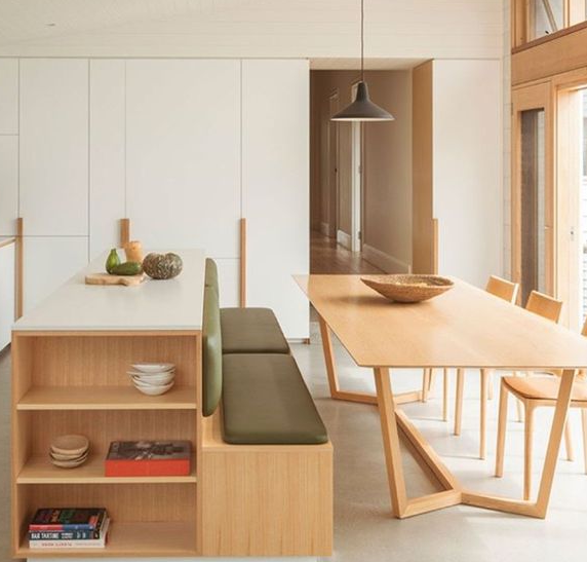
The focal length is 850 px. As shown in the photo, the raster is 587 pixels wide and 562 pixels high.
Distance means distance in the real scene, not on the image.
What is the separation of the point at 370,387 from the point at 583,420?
1.73m

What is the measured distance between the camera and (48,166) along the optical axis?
267 inches

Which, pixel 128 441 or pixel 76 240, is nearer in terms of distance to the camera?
pixel 128 441

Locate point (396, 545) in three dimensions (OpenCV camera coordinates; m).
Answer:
(0.38, 0.98, 3.18)

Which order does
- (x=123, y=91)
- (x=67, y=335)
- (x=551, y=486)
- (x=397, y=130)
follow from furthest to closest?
(x=397, y=130), (x=123, y=91), (x=551, y=486), (x=67, y=335)

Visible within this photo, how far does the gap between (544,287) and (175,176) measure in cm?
299

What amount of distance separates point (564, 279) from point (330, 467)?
3.46 meters

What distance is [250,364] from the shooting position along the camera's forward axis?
402 centimetres

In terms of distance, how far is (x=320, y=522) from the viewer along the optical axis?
2.96 metres

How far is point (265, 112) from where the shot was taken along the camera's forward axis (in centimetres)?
686

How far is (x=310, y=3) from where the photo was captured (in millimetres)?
6738

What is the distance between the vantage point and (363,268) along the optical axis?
10.2m

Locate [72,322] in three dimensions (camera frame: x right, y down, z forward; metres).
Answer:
(-0.76, 0.14, 2.88)

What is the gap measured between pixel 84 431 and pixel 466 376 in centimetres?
352

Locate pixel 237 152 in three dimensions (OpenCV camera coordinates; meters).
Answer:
(-0.46, -1.05, 6.88)

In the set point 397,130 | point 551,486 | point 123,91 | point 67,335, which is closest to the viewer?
point 67,335

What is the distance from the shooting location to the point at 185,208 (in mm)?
6888

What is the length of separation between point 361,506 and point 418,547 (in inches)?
16.9

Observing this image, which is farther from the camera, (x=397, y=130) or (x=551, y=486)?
(x=397, y=130)

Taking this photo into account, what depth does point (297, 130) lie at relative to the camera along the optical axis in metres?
6.90

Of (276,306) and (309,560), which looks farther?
(276,306)

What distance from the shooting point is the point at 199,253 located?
211 inches

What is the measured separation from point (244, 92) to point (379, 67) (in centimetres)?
130
